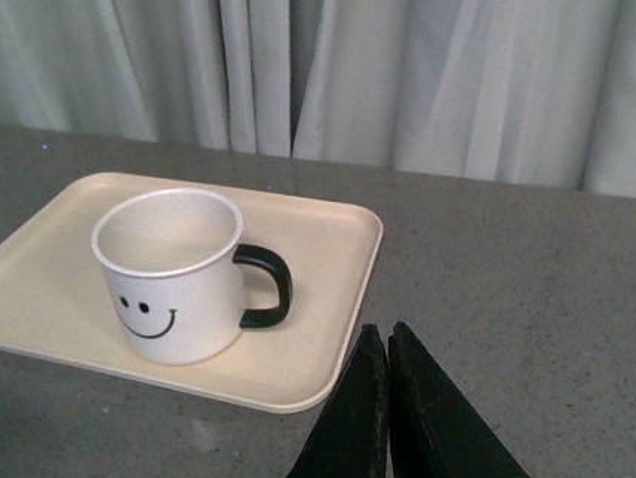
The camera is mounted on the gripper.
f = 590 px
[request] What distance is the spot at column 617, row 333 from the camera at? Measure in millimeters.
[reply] Roughly 417mm.
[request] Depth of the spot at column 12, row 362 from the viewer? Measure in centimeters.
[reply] Roughly 41.1cm.
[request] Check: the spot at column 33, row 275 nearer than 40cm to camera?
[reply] No.
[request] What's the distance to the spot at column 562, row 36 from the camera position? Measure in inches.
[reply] Roughly 19.7in.
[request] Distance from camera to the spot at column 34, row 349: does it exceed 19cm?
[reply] Yes.
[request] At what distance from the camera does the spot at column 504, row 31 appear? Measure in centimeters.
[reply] Roughly 48.5cm.
